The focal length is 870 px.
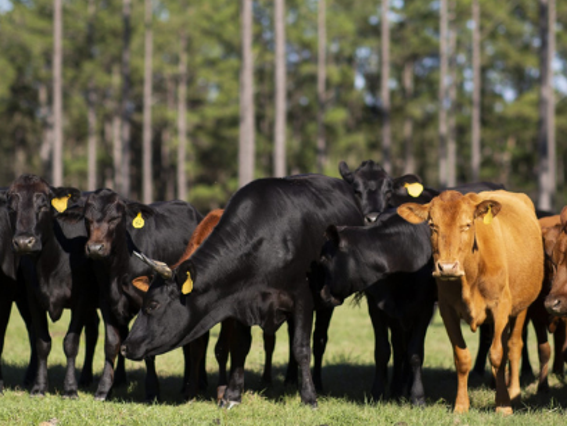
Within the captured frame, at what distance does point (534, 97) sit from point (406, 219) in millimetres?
33237

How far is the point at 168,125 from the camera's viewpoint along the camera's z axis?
1930 inches

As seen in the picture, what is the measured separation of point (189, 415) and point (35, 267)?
8.16 feet

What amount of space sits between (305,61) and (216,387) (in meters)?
39.1

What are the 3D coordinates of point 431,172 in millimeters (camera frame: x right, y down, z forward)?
(9451, -2561, 54860)

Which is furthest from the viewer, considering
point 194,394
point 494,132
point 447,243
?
point 494,132

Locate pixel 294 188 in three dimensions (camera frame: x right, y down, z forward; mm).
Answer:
(118, -265, 9154)

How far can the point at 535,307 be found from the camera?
9313mm

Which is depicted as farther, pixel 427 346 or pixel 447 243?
pixel 427 346

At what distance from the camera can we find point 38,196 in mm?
8710

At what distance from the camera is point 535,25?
42224 mm

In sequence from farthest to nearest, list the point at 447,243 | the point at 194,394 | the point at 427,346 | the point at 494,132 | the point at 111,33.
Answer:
the point at 494,132 → the point at 111,33 → the point at 427,346 → the point at 194,394 → the point at 447,243

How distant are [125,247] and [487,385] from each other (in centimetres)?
441

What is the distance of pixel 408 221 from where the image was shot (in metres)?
8.12

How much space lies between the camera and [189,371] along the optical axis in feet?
30.9

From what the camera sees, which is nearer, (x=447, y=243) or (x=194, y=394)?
(x=447, y=243)

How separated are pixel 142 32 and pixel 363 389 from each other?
34316 millimetres

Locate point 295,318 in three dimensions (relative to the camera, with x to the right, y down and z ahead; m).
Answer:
(0.12, 1.03, 8.53)

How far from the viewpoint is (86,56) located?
1664 inches

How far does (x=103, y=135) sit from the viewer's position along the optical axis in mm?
52695

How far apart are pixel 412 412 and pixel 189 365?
8.90 feet

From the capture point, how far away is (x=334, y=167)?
152ft
